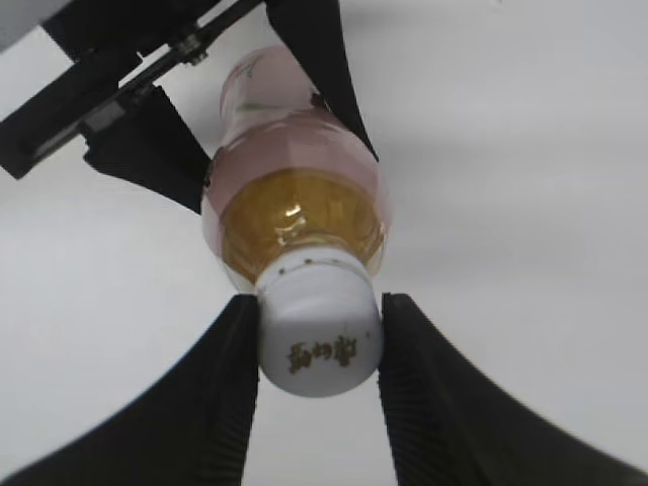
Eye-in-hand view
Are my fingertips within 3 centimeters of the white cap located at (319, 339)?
Yes
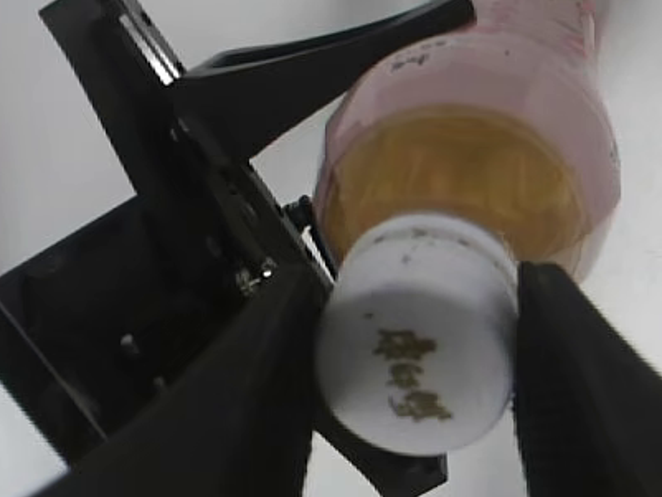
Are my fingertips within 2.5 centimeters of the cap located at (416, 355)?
Yes
